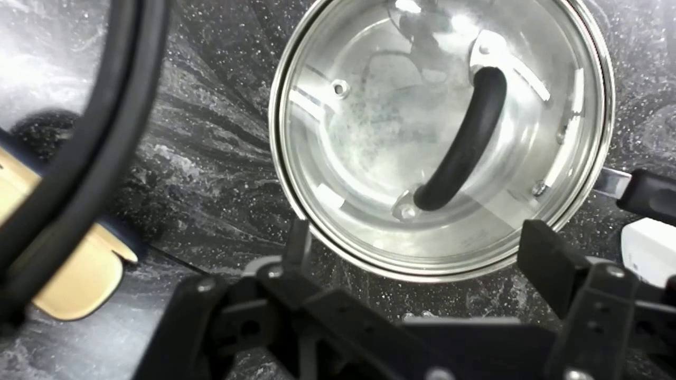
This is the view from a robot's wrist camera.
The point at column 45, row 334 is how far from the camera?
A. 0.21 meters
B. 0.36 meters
B.
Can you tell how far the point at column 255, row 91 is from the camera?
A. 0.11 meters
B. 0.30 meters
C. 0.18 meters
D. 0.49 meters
B.
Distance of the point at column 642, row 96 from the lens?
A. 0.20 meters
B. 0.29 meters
B.
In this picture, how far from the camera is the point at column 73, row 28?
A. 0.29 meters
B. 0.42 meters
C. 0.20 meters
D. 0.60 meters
A.
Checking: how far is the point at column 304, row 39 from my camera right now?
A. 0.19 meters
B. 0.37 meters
A.
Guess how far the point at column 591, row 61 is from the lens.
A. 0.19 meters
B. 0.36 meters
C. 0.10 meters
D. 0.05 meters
A.
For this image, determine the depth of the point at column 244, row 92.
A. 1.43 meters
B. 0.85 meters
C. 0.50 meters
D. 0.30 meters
D.
